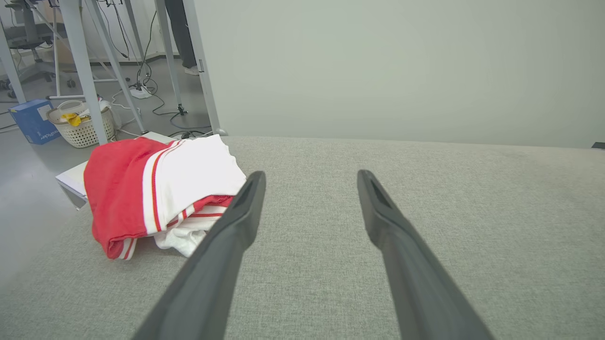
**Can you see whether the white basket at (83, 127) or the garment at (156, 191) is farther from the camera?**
The more distant is the white basket.

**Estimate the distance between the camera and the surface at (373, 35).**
Somewhere near 20.0 inches.

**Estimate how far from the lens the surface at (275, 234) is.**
It's roughly 9.6 inches from the lens.

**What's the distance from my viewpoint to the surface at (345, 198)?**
I'd say 11.4 inches.

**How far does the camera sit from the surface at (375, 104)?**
About 23.5 inches from the camera.

